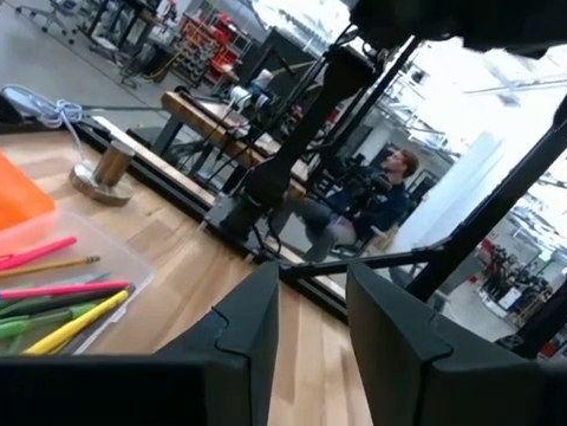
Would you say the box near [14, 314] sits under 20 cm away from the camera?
no

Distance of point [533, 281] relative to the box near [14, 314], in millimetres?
About 5648 mm, straight-line.

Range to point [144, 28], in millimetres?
The camera is 5064 mm from point [144, 28].

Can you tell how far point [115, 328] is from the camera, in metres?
About 0.391 m from the camera.

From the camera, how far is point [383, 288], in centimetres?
Depth: 8.7 cm.

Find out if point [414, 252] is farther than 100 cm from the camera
no

